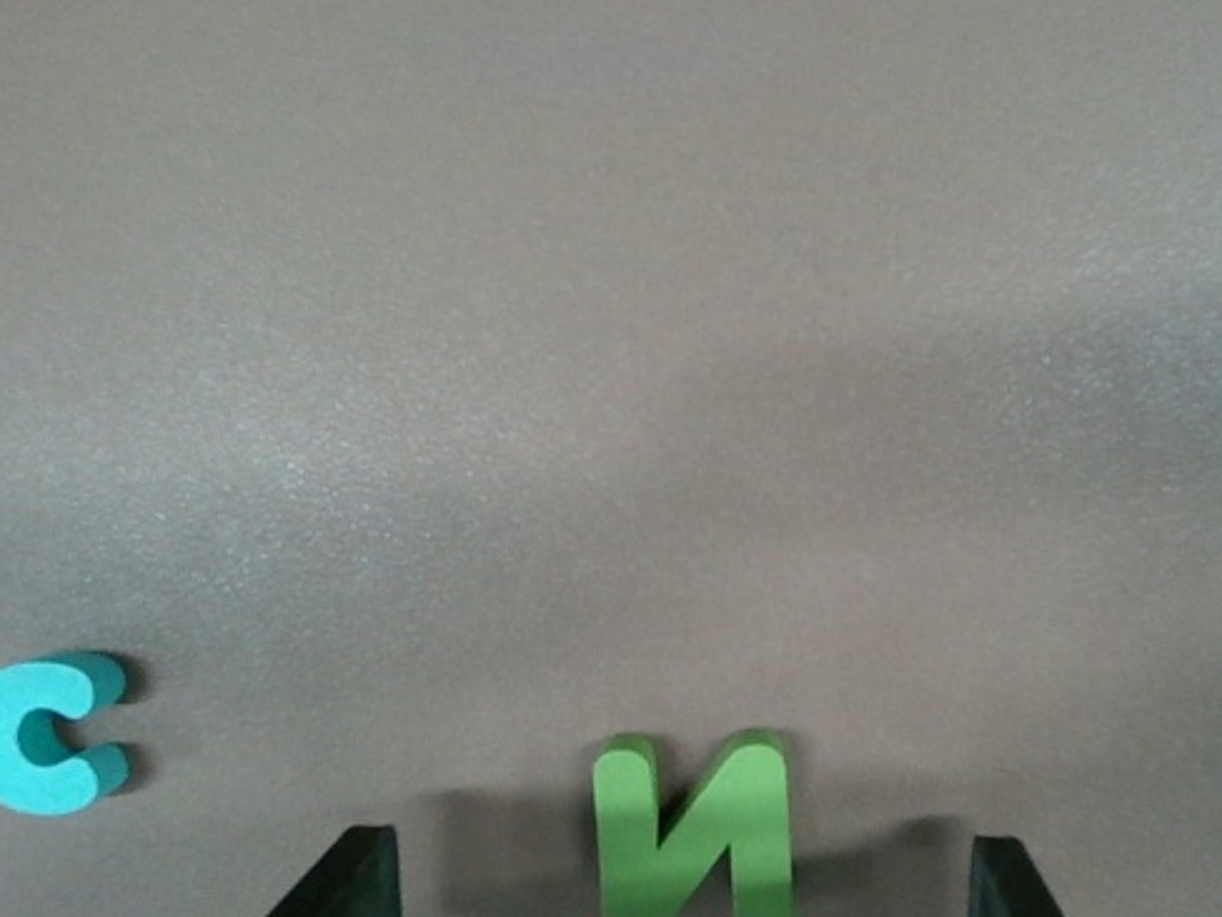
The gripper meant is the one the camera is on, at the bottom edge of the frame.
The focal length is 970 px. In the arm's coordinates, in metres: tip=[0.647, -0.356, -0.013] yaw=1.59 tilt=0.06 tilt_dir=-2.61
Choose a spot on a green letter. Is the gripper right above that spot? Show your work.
Green letter: pixel (734, 815)
Spot straight below the gripper: (685, 881)
Gap right in the picture ≈ 0.009 m
Gap up in the picture ≈ 0.018 m
Picture right, in the arm's axes = (cos(yaw), sin(yaw)) = (cos(1.59), sin(1.59)) = (-0.019, 1.000)
Picture up, in the arm's axes = (-sin(yaw), cos(yaw)) = (-1.000, -0.019)
Move = gap right × picture right + gap up × picture up = 0.009 × (-0.019, 1.000) + 0.018 × (-1.000, -0.019) = (-0.018, 0.009) m
New position = tip + move = (0.647, -0.356) + (-0.018, 0.009) = (0.629, -0.347) m
Distance to move = √((-0.018)² + 0.009²) = 0.02012 m
Lined up (within 0.02 m)? 0.02012 ≥ 0.02, so no
